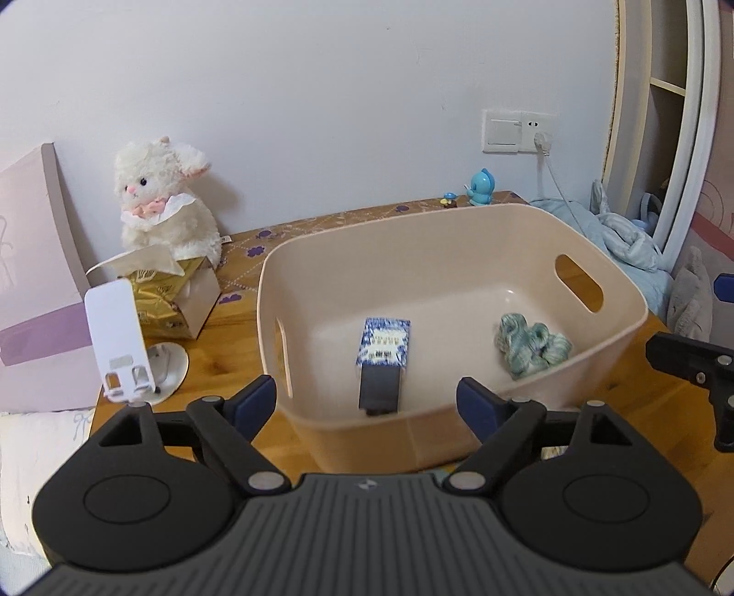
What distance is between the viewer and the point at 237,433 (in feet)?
0.255

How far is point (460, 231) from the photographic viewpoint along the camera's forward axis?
0.354 metres

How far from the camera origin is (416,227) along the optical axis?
0.340m

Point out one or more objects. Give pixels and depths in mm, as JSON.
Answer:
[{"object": "beige bin", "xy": [597, 257], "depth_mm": 273}, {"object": "bench", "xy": [220, 367], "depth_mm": 351}]

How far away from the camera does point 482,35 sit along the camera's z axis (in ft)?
1.474

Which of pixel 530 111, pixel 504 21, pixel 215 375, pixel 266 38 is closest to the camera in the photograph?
pixel 215 375

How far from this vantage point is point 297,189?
1.862ft

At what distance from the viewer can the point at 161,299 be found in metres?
0.354

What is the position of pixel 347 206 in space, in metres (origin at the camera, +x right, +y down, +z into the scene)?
(-0.043, -0.174, 0.612)

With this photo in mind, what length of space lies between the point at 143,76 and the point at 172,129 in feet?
0.367

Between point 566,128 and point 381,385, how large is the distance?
0.701 metres

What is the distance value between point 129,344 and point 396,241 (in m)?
0.291

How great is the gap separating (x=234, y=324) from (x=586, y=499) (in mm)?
415

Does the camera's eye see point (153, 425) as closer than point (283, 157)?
Yes

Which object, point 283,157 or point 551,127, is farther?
point 551,127

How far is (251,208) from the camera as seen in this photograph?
56.6 centimetres

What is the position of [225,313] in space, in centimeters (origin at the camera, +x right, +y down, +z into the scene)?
(-18.9, 1.6, 41.9)

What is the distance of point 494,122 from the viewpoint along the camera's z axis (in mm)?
564
